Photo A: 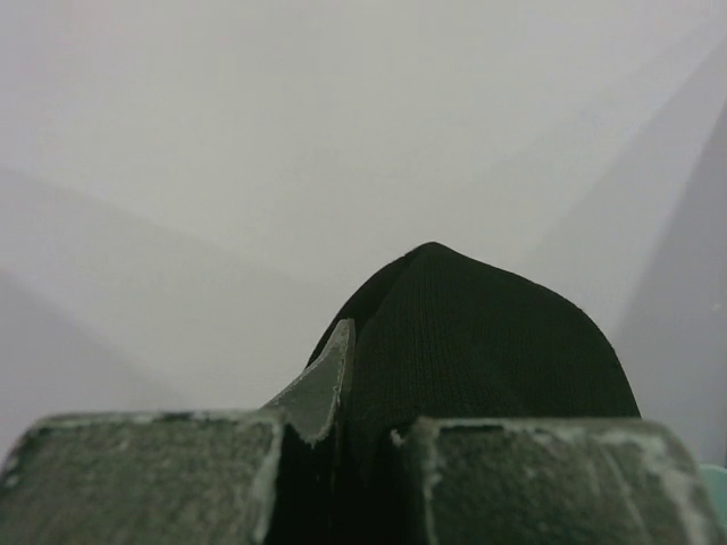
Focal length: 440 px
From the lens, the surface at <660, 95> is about 60.0 centimetres away.
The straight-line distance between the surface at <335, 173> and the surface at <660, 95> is 46.6 centimetres.
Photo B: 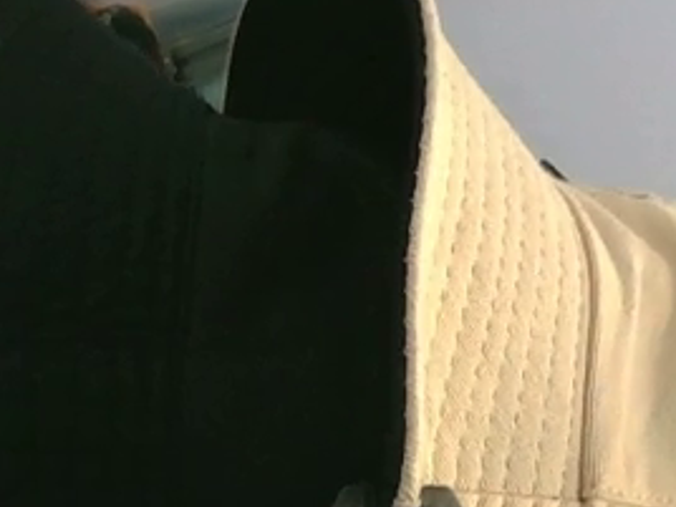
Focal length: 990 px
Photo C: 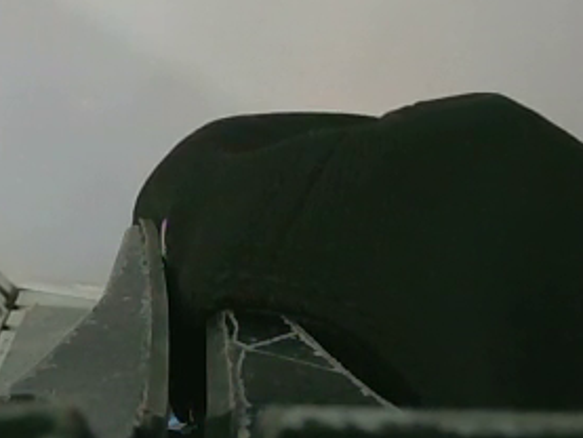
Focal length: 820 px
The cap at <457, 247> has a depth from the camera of 14.3 centimetres.
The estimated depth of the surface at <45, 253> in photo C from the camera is 94.5 centimetres.
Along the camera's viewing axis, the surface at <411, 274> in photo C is 13.5 centimetres out.
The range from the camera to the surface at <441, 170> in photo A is 53.0 centimetres.
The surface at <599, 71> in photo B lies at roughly 85.9 centimetres from the camera.
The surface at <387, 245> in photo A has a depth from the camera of 53.0 centimetres.
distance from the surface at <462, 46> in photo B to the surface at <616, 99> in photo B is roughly 14.1 centimetres
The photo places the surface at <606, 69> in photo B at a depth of 85.7 centimetres.
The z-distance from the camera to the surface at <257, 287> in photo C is 11.6 centimetres.
